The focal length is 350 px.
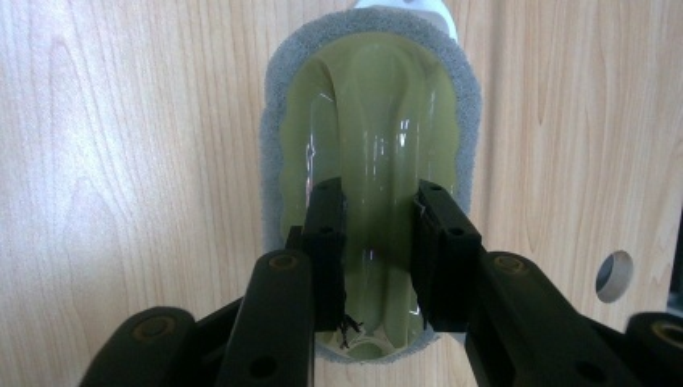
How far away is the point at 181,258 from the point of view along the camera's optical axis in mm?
182

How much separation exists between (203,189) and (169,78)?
0.06 meters

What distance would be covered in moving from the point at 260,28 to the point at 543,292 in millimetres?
170

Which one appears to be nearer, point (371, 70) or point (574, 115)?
point (371, 70)

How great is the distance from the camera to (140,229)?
0.567 feet

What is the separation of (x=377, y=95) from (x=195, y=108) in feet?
0.38

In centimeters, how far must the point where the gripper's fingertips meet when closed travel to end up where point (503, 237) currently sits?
18.5

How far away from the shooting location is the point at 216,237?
7.33 inches

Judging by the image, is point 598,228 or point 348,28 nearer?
point 348,28

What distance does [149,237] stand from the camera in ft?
0.57

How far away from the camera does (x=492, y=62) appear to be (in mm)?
227

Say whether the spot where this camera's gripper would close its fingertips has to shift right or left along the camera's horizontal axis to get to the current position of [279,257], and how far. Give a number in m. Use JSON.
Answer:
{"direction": "left", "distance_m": 0.022}

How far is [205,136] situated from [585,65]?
0.27 meters

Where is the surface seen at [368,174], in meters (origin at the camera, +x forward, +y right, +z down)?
(0.092, 0.007, -0.005)

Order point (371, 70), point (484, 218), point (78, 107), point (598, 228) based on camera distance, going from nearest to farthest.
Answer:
1. point (371, 70)
2. point (78, 107)
3. point (484, 218)
4. point (598, 228)

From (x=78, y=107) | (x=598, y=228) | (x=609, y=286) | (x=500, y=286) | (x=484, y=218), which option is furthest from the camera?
(x=609, y=286)

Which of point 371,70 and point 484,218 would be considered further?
point 484,218

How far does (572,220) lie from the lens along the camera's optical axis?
0.28m

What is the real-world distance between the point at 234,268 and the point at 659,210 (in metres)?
0.37

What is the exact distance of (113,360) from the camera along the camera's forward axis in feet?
0.17

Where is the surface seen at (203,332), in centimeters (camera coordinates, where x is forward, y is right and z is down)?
(6.3, -2.5, 2.5)

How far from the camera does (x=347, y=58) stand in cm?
9.2

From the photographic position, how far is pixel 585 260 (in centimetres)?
29.5

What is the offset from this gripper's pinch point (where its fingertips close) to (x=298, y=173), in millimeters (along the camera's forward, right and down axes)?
(-7, -21, -12)

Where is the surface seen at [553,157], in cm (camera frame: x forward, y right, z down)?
(26.0, 15.9, -2.7)

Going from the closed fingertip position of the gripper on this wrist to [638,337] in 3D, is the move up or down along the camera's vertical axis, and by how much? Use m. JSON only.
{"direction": "down", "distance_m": 0.017}

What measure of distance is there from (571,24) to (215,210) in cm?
26.7
